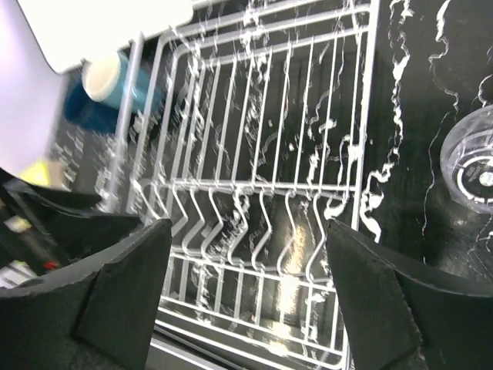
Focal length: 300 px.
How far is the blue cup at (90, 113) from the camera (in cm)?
52.4
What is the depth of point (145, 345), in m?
0.115
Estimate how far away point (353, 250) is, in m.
0.108
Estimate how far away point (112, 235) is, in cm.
29.1
